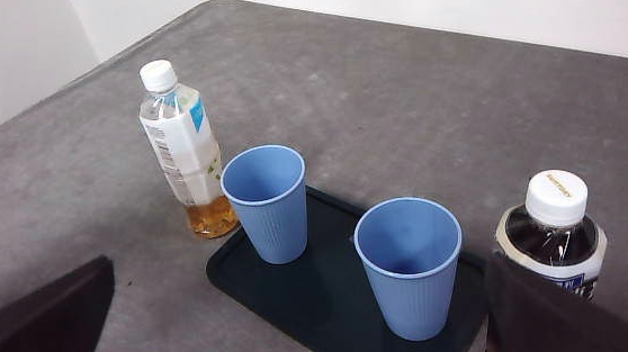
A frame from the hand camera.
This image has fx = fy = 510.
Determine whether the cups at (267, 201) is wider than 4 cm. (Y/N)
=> Y
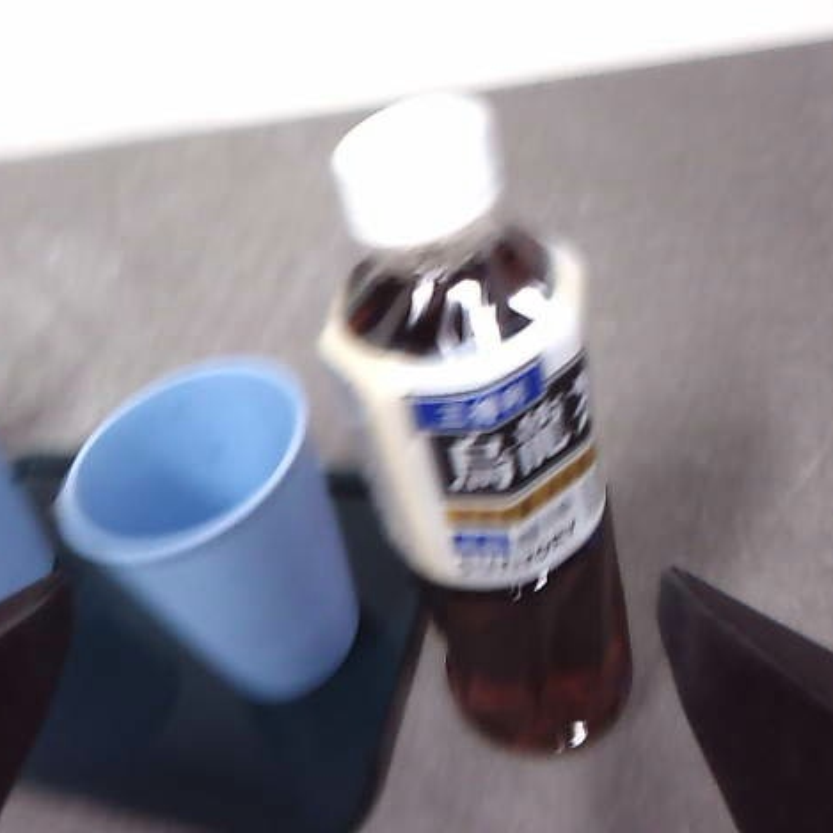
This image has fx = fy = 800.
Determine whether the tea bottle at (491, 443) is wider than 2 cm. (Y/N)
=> Y
